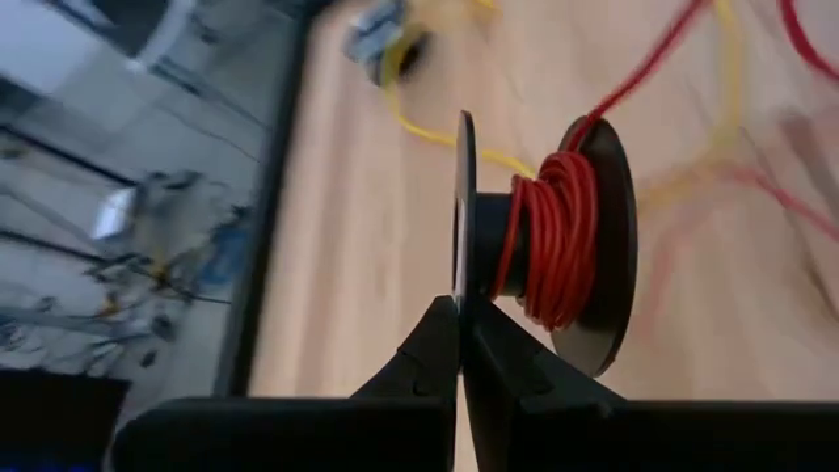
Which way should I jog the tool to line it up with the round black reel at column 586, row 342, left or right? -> right
